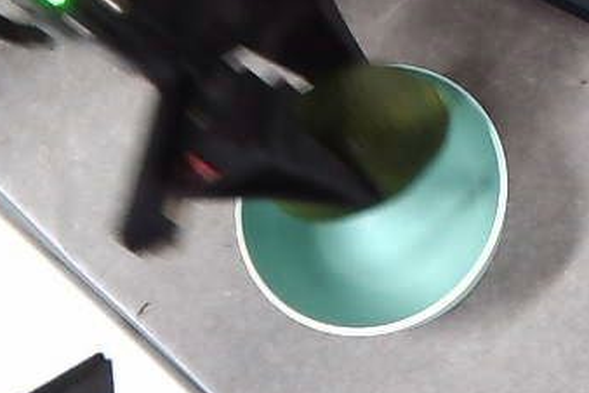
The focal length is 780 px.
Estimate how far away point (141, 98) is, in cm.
46.5
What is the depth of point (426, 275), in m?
0.361
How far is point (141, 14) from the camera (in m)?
0.205
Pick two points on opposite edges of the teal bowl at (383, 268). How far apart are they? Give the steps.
Actual size: about 11.4 cm
Edge pixels: (280, 308), (496, 131)
Size in pixels = sqrt((496 - 280)^2 + (308 - 131)^2) = 279 px
